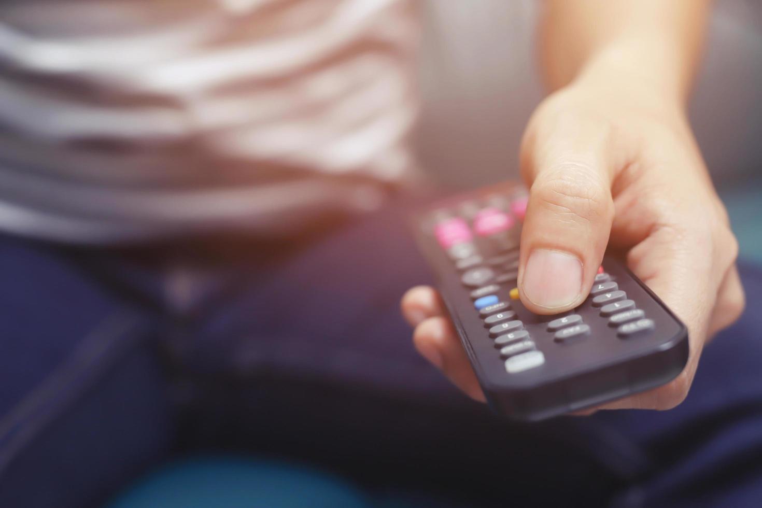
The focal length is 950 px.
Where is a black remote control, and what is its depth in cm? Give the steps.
Position in the image: (533, 341)
Edges: (413, 225), (647, 389)
Apparent size = sqrt((647 - 413)^2 + (389 - 225)^2) = 286 px
True size: about 7.2 cm
Distance from the camera = focal length * true size / apparent size = 950 * 7.2 / 286 = 23.9 cm
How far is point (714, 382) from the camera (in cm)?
29.5
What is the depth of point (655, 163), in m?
0.26
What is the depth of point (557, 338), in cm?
23.7
